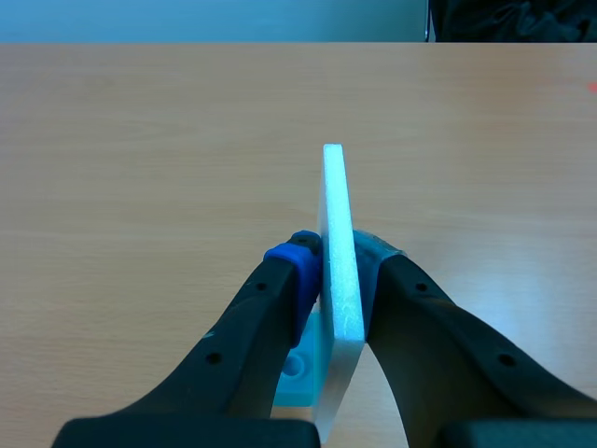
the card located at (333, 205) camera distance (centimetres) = 10.7
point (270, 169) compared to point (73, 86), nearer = point (270, 169)
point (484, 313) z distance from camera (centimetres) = 18.9
